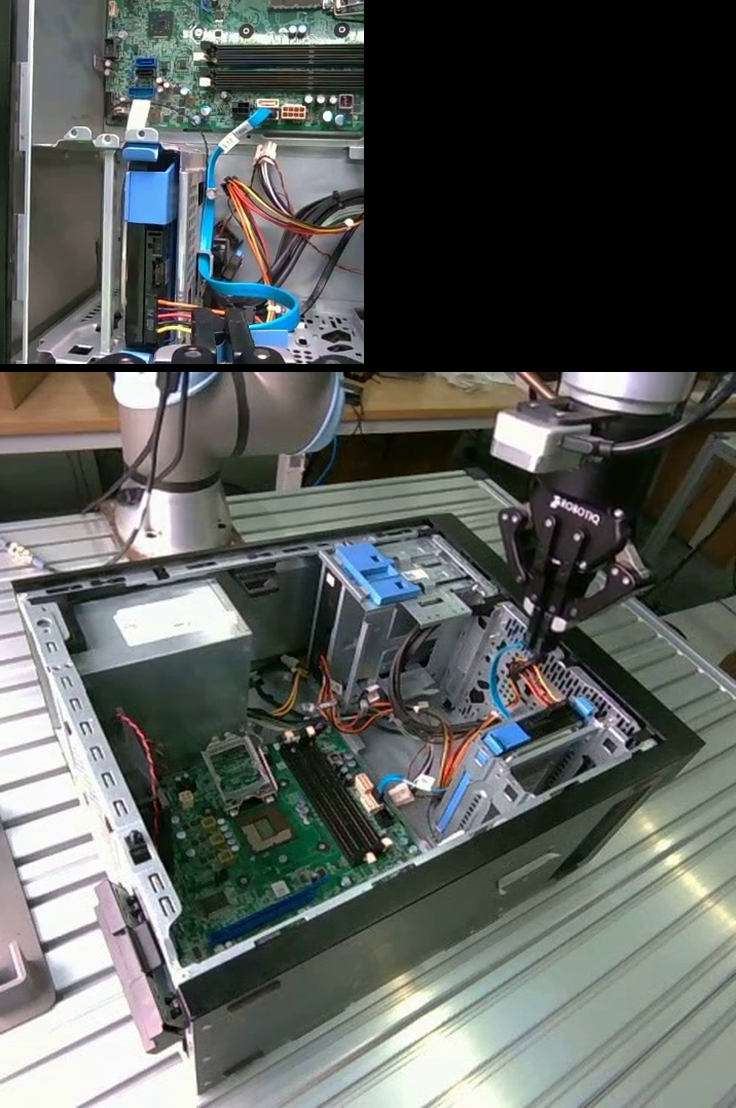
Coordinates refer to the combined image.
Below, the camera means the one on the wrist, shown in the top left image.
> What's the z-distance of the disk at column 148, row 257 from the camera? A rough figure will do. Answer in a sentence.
The estimated depth of the disk at column 148, row 257 from the camera is 0.21 metres.
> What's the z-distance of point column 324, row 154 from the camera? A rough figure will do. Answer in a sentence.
The estimated depth of point column 324, row 154 from the camera is 0.33 metres.
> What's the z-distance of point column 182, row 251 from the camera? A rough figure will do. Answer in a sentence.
The estimated depth of point column 182, row 251 from the camera is 0.22 metres.
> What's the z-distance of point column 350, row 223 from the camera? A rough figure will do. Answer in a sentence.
The estimated depth of point column 350, row 223 from the camera is 0.28 metres.
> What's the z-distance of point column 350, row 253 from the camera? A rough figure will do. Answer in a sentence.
The estimated depth of point column 350, row 253 from the camera is 0.34 metres.
